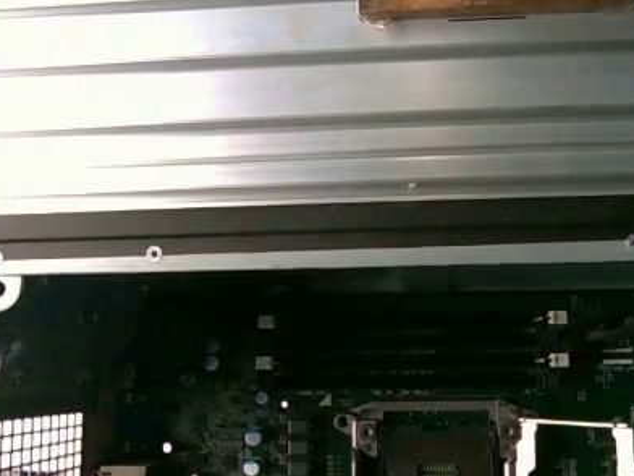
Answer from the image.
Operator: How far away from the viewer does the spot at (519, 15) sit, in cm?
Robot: 36.3
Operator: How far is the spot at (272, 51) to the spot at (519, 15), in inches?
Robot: 5.7
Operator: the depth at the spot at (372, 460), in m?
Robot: 0.310
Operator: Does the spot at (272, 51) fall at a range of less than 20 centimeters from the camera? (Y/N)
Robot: N
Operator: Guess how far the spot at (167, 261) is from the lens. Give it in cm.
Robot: 19.4
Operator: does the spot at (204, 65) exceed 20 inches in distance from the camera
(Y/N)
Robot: N
